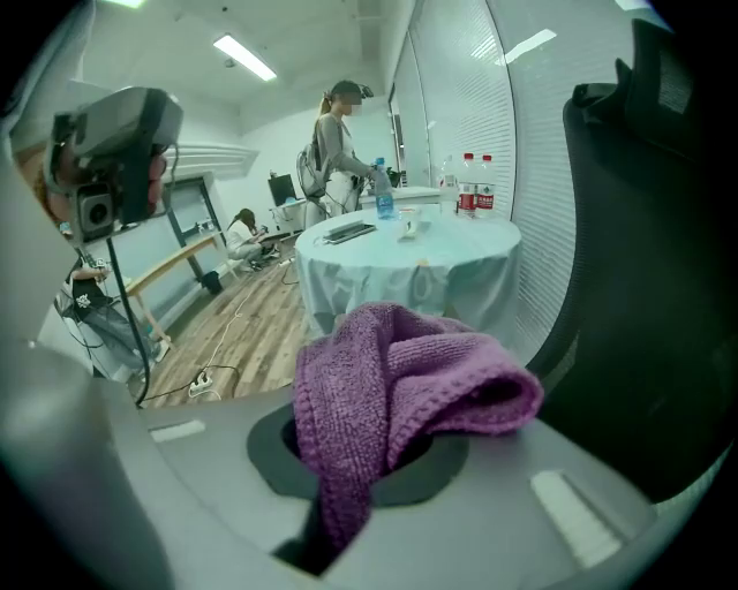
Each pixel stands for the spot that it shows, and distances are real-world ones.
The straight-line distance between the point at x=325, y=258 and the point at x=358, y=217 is 16.1 inches.
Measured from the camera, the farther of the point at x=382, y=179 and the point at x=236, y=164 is the point at x=236, y=164.
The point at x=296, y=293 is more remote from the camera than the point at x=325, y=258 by 50.0 inches.
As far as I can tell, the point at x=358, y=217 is 28.3 inches from the camera.
